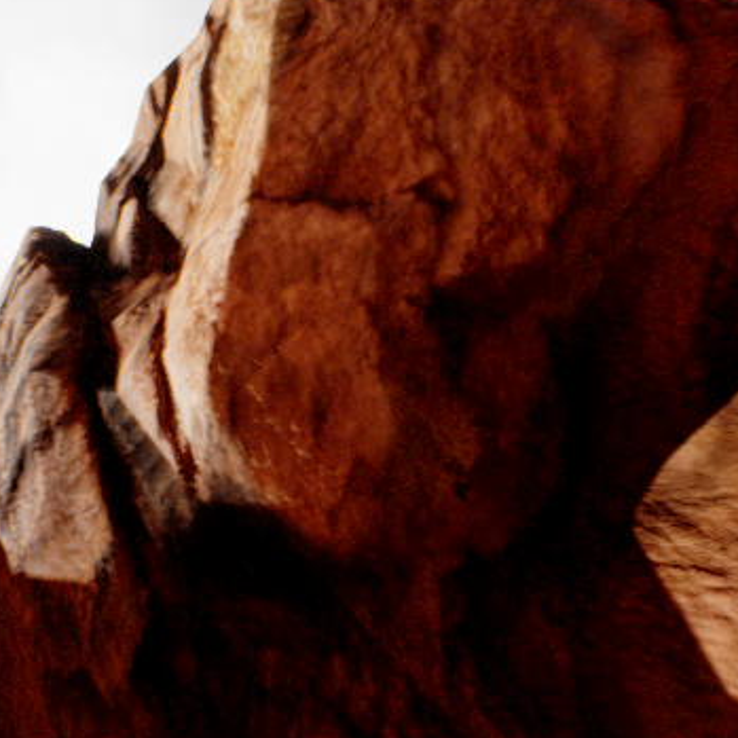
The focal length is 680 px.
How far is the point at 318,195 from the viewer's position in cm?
356

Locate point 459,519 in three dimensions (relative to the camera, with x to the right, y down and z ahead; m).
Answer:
(0.45, 0.72, 3.16)

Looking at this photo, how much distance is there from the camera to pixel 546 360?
3.11 metres

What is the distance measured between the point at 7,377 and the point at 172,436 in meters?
2.56

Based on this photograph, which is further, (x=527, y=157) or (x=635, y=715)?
(x=527, y=157)

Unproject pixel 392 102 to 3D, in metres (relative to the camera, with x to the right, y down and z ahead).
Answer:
(0.15, -1.40, 3.73)

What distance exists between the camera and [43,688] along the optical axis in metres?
3.79

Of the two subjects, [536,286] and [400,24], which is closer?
[536,286]

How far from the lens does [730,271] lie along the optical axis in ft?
8.67

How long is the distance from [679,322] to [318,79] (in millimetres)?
2409

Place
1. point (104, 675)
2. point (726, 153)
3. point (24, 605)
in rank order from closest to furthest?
1. point (726, 153)
2. point (104, 675)
3. point (24, 605)

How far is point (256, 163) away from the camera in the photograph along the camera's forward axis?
3.73 meters

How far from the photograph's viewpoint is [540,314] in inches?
122

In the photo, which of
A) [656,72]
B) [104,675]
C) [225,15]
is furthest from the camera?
[225,15]

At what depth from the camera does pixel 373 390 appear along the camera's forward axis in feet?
9.93

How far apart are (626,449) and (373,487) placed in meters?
1.16

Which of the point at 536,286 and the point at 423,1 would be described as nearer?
the point at 536,286

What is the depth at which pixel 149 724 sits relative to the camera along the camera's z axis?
11.3 ft

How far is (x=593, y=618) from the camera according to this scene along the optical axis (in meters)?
2.74

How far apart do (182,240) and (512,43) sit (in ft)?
9.17

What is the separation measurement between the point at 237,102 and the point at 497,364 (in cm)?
298

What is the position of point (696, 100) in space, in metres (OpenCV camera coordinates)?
(1.50, -1.22, 3.00)

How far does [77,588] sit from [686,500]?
3.15 m
